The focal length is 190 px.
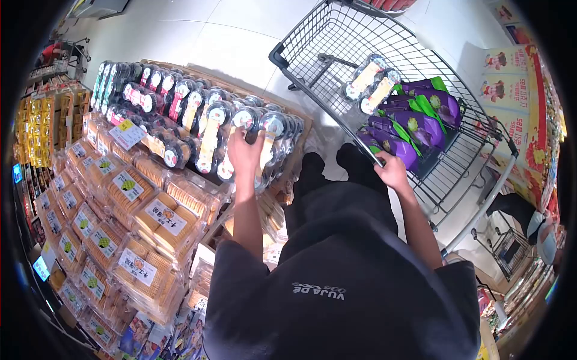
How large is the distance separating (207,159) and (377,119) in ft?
2.213

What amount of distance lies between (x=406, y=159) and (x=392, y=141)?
0.075 metres

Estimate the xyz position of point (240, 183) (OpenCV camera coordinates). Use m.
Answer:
(-0.122, 0.001, 0.438)

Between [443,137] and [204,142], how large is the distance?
0.832 m

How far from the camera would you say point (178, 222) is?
16.98 inches

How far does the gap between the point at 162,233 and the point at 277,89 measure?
1.127m

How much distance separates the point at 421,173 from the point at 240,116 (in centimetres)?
66.5

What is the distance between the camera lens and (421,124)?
0.445m

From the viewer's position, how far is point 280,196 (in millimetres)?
926

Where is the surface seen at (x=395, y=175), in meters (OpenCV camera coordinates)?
(0.276, -0.020, 0.428)

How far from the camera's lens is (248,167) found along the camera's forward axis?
0.441 m

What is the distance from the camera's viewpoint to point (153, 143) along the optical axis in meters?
0.496

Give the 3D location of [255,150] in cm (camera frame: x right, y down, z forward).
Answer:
(-8.6, -8.2, 44.9)

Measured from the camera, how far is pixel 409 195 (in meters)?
0.396

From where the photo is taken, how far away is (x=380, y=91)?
62.5cm

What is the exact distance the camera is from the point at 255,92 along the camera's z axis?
3.754ft

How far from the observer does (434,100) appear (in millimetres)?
444
